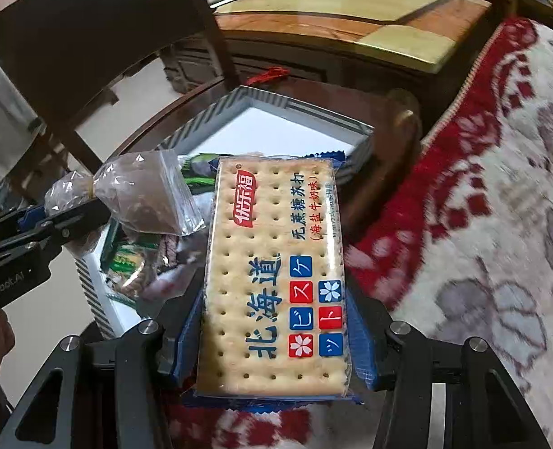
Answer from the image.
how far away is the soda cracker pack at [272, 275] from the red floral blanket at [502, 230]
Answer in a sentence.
The red floral blanket at [502, 230] and the soda cracker pack at [272, 275] sit about 0.250 m from each other.

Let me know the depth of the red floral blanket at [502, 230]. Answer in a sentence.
The red floral blanket at [502, 230] has a depth from the camera of 0.209 m.

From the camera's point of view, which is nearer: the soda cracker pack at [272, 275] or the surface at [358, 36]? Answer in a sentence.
Out of the soda cracker pack at [272, 275] and the surface at [358, 36], closest to the camera is the soda cracker pack at [272, 275].

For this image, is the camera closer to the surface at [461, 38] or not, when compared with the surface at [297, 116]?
no

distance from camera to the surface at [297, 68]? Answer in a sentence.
The distance between the camera and the surface at [297, 68] comes out to 0.629 m.

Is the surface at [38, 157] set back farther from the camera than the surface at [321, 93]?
yes

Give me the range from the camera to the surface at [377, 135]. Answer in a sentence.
Relative to the camera, the surface at [377, 135] sits at a depth of 0.303 m.

